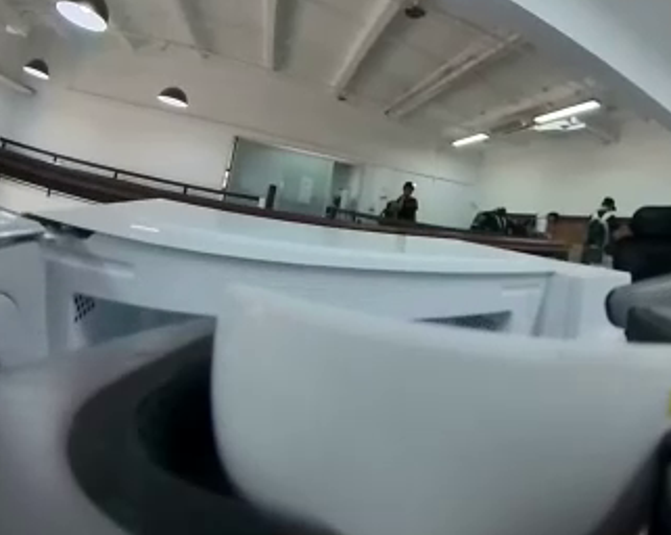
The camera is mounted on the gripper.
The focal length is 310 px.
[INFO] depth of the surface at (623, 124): 315 cm.
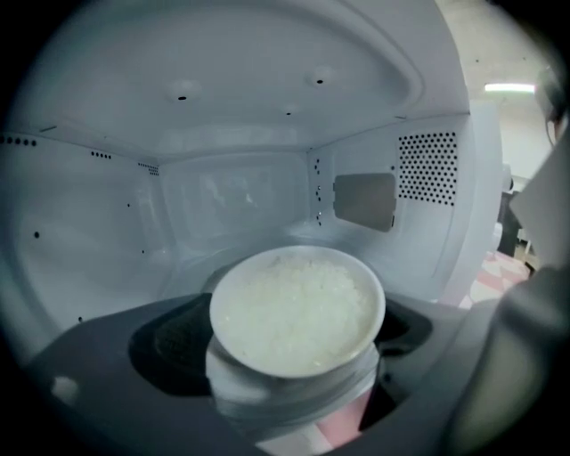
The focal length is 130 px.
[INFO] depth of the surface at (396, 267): 13 cm.
